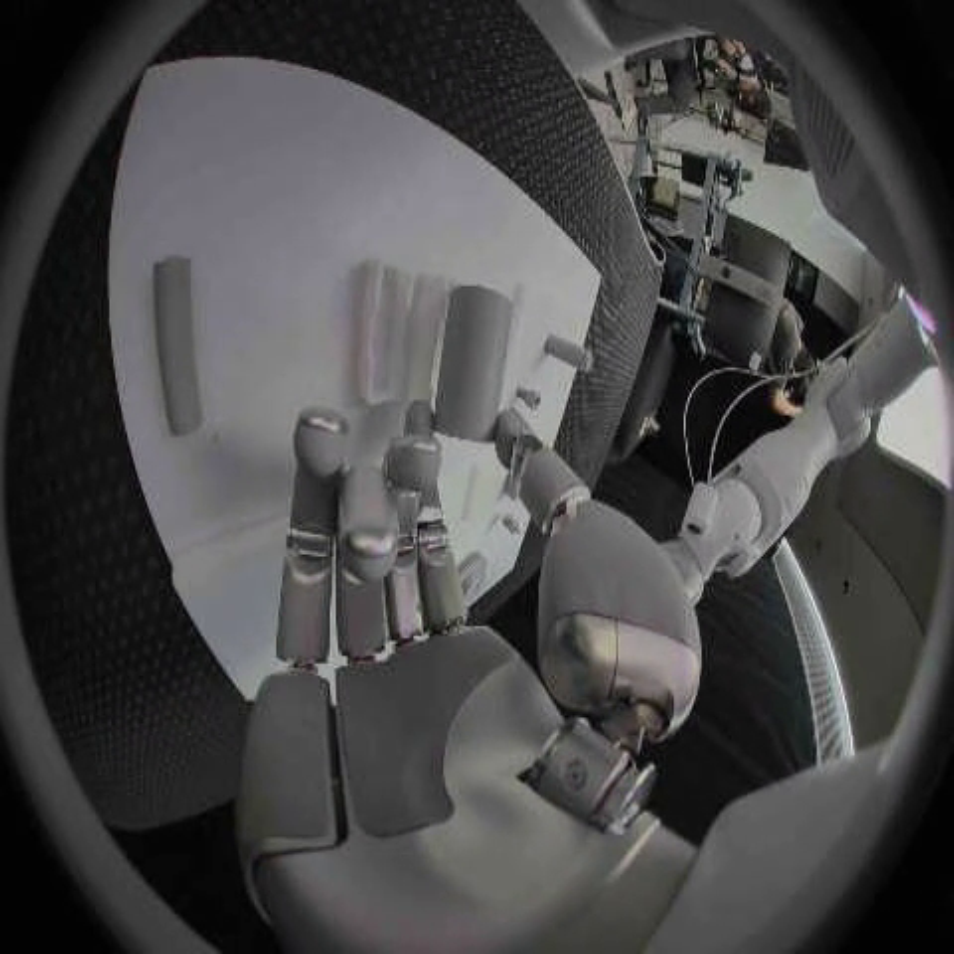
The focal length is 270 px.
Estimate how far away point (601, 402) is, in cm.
45.7
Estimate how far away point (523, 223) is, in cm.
15.2
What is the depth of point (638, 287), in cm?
38.6
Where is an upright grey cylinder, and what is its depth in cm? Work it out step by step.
Position in the image: (470, 356)
Edge pixels: (443, 358), (506, 367)
Apparent size = √((506 - 443)² + (367 - 358)²) = 64 px
Real size ≈ 3.0 cm
Depth = focal length · real size / apparent size = 270 · 3.0 / 64 = 12.7 cm
